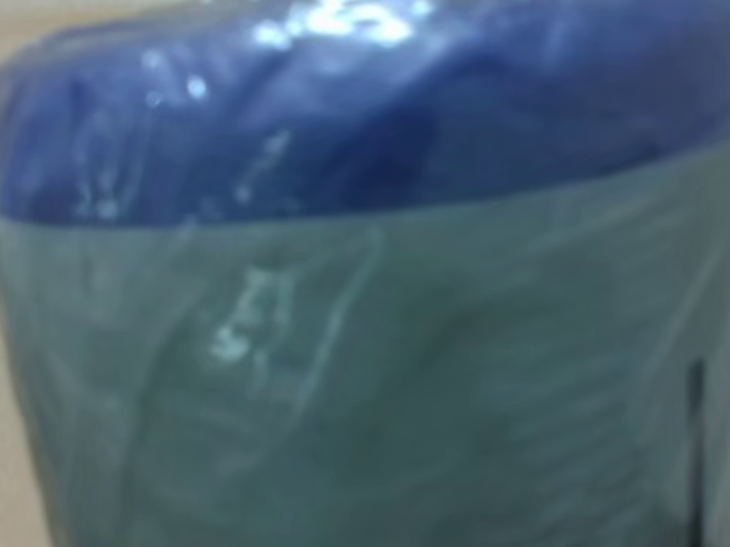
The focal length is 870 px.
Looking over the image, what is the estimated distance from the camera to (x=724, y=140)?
1.271ft

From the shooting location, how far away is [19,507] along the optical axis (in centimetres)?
34.4

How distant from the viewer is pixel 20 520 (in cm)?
34.2

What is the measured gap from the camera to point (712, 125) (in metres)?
0.386

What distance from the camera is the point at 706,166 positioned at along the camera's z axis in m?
0.377

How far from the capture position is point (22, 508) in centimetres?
34.4
